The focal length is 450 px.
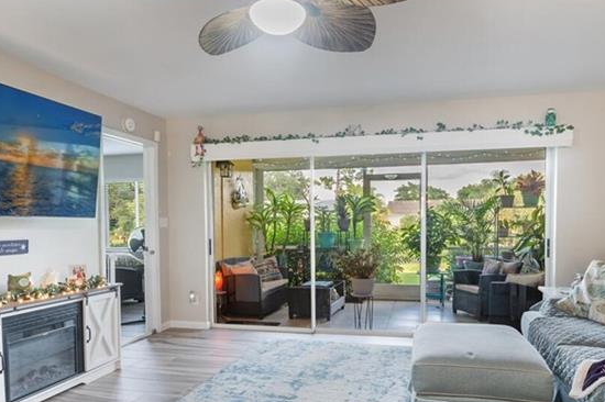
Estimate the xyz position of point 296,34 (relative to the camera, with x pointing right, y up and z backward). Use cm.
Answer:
(-3, 90, -263)

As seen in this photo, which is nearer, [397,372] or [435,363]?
[435,363]

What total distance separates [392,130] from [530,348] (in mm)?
3018

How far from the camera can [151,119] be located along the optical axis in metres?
5.33

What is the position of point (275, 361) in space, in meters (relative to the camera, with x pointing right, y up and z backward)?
(-0.24, -1.44, -3.84)

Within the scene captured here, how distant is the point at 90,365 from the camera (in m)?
3.47

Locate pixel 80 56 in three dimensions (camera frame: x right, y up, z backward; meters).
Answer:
(-1.65, 1.04, -3.55)

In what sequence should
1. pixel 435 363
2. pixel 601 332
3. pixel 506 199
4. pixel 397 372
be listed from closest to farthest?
pixel 435 363, pixel 601 332, pixel 397 372, pixel 506 199

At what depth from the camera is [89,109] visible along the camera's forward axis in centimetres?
434

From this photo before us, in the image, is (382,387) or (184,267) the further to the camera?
(184,267)

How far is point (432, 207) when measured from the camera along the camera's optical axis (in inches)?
194

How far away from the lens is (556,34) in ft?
10.4

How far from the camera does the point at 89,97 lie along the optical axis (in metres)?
4.36

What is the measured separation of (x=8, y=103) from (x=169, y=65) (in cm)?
117

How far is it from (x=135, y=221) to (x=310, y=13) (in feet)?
20.3

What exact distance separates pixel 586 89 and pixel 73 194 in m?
4.75

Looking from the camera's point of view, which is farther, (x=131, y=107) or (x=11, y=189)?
(x=131, y=107)

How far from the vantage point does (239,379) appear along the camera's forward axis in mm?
3393

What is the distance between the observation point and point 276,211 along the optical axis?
5461 millimetres

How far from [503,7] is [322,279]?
3.34m

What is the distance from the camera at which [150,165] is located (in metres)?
5.35

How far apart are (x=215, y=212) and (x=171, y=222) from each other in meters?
0.54

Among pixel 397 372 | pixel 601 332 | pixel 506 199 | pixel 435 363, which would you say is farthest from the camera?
pixel 506 199
